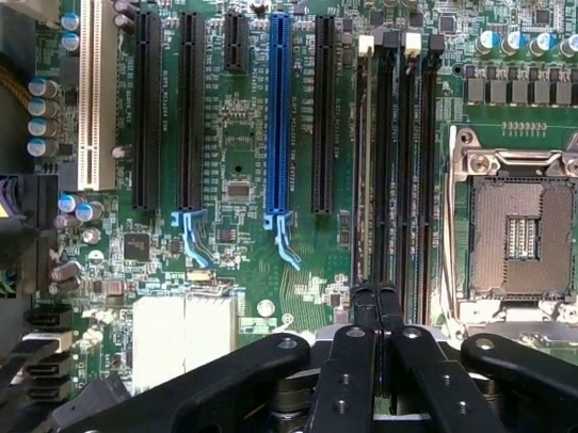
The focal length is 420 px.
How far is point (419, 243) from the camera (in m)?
0.196
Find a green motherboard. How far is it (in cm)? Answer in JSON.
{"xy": [245, 82], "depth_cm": 19.7}
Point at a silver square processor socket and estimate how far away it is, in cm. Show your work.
Location: (526, 231)
Opposite edges: (521, 298), (523, 178)
Size in pixels = sqrt((523 - 521)^2 + (298 - 178)^2) = 120 px
True size: about 5.7 cm
Distance from the camera = focal length * true size / size in pixels = 420 * 5.7 / 120 = 19.9 cm
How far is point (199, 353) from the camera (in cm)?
18.9
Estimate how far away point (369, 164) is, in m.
0.196
